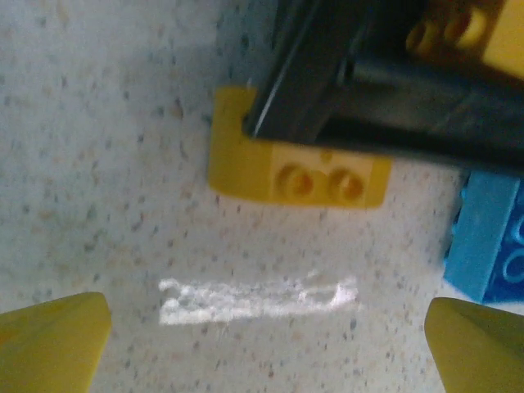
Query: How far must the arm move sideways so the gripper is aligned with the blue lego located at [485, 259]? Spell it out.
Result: Right: eighty-two millimetres
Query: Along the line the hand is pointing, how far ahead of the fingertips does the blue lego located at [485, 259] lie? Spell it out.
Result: Twenty-nine millimetres
